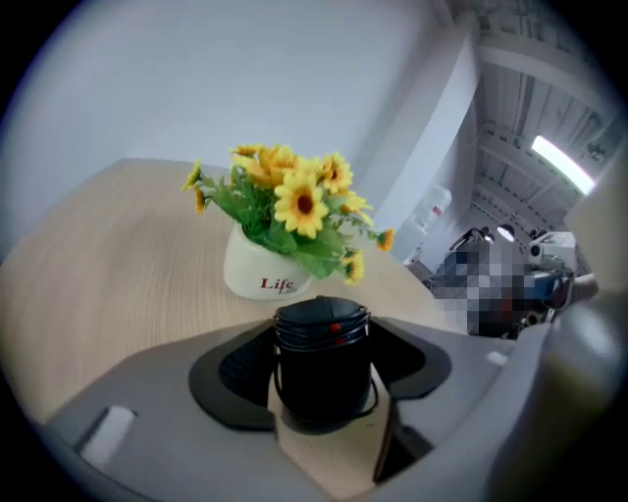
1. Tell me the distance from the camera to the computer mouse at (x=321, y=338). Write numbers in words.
nine centimetres
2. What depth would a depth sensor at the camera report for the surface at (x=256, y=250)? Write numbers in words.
fourteen centimetres
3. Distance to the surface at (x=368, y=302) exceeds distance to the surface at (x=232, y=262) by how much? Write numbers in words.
eleven centimetres
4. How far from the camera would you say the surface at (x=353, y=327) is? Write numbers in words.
nine centimetres
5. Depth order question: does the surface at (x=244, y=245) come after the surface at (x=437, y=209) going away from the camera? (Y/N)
N
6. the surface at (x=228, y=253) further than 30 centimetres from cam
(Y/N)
N
